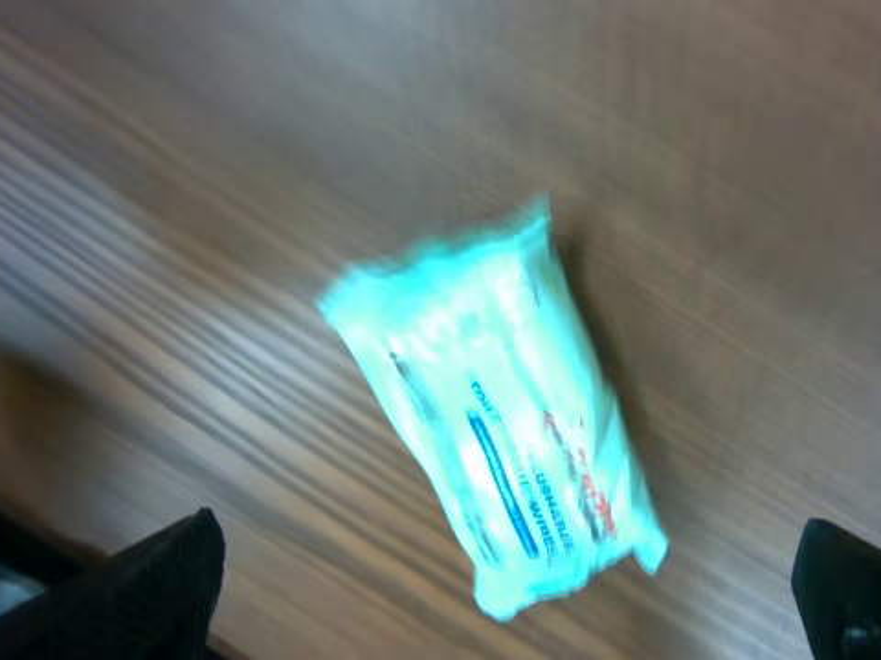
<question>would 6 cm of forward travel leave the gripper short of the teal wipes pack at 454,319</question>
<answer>yes</answer>
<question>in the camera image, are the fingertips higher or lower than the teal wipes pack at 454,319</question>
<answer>lower</answer>
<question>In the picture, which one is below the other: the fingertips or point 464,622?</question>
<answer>point 464,622</answer>
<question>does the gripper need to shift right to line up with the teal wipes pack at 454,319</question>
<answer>no</answer>
